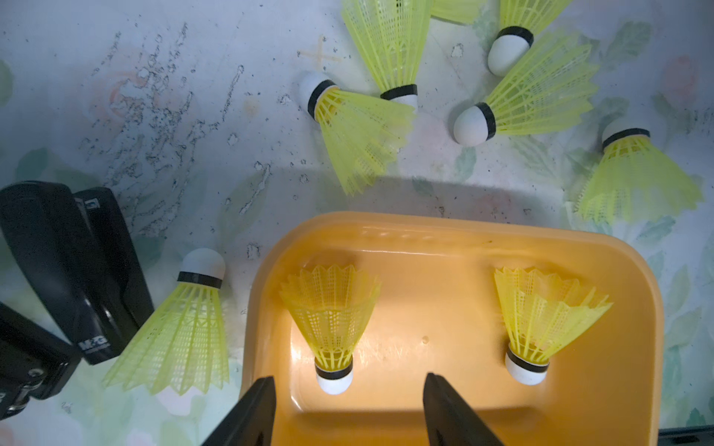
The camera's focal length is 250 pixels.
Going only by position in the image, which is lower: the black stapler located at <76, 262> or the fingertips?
the fingertips
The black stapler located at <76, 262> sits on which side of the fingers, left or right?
left
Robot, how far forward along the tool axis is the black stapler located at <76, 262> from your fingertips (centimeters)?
around 6 centimetres
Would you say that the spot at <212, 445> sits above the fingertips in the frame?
no
